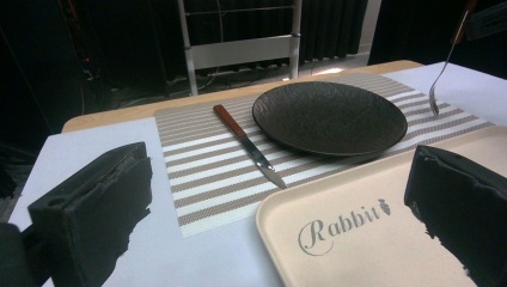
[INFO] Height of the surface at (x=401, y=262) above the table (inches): 0.0
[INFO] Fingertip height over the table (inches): 4.9
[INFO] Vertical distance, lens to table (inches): 7.7
